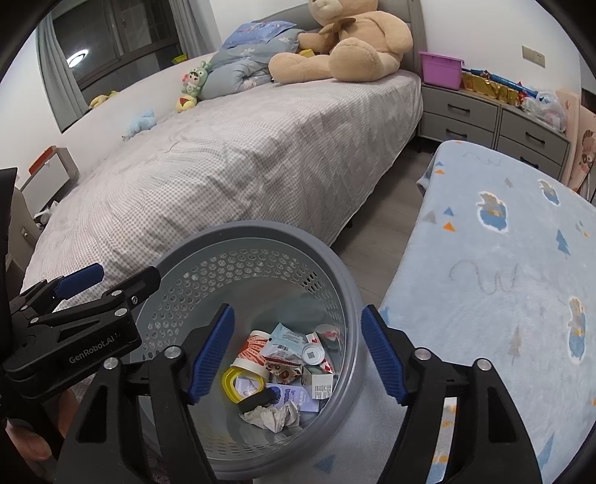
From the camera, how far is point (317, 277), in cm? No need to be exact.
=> 23 centimeters.
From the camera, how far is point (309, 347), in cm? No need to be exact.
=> 37 centimeters.
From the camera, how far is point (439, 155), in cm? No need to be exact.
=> 34 centimeters.
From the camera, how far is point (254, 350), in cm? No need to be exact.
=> 36 centimeters.
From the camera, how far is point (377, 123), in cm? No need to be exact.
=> 64 centimeters.
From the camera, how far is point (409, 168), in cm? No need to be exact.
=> 108 centimeters.
